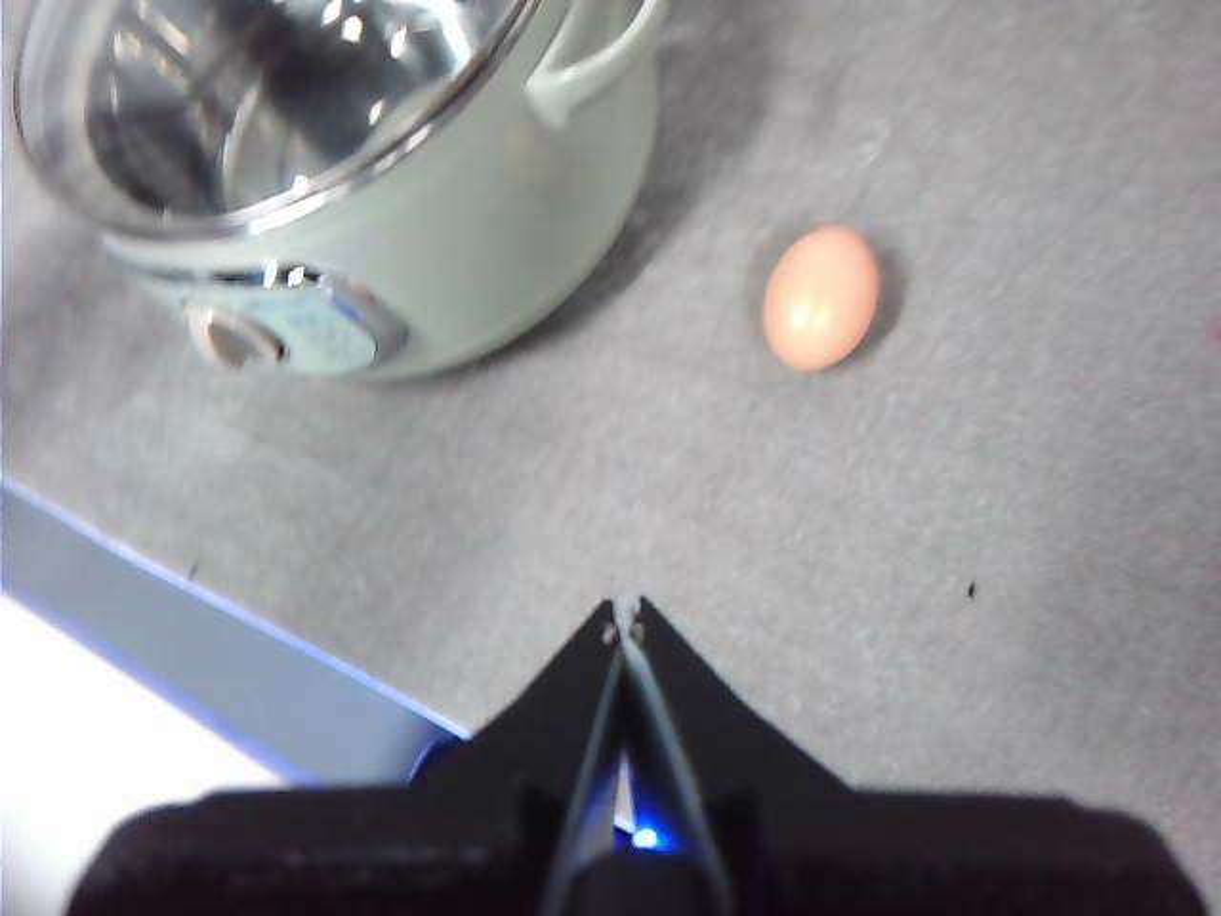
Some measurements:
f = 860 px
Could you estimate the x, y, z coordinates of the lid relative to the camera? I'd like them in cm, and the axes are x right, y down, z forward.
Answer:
-20.3, -15.4, 39.2
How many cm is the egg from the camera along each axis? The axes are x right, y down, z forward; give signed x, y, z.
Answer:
7.5, -5.8, 33.2
